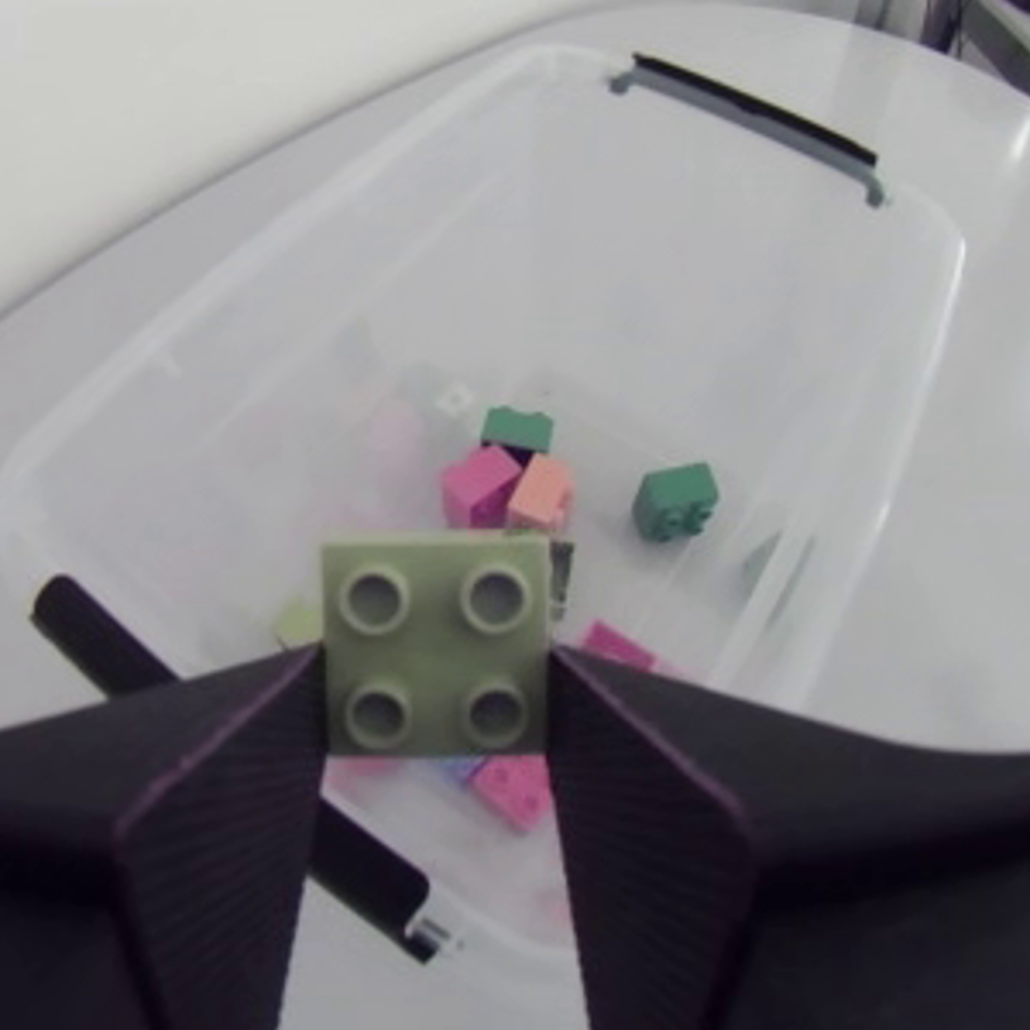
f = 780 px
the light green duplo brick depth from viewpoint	107 mm
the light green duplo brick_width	31 mm
